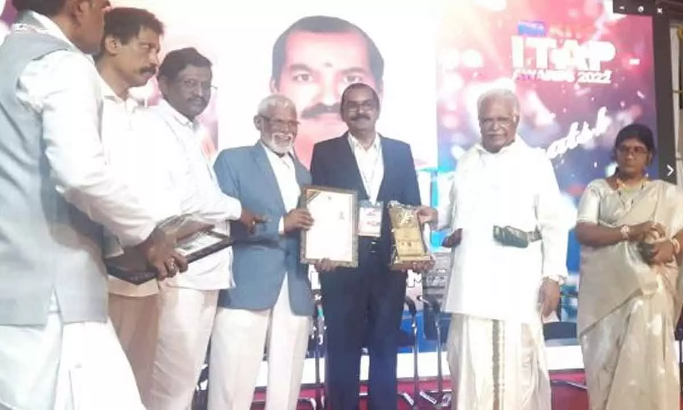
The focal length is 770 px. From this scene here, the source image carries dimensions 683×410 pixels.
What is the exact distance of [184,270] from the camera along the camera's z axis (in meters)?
2.05

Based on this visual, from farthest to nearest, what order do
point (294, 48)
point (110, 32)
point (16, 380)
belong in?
point (294, 48) → point (110, 32) → point (16, 380)

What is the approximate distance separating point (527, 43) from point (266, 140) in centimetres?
203

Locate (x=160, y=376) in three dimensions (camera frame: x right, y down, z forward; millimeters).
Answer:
(-734, 694, 3141)

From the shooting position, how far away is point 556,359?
4.80 metres

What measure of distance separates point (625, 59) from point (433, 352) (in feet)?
7.34

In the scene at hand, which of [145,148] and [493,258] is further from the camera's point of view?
[493,258]

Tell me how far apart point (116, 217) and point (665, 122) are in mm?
4240

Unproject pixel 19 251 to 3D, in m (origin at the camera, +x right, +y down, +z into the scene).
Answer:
(-0.73, 0.11, 1.77)

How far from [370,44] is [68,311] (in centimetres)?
311

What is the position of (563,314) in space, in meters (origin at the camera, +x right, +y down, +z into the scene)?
(1.39, 0.68, 4.84)

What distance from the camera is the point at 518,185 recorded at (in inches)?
141

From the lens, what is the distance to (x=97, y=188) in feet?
5.56

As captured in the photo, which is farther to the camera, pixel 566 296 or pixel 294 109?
pixel 566 296

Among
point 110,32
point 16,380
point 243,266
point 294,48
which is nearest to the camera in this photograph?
point 16,380

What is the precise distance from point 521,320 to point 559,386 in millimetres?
1446

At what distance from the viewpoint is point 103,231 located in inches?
74.6

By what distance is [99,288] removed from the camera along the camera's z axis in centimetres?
185

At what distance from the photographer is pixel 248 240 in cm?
353

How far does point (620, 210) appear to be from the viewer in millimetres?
3930

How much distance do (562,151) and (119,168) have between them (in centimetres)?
338

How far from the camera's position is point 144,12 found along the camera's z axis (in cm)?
268

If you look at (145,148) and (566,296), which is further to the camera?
(566,296)
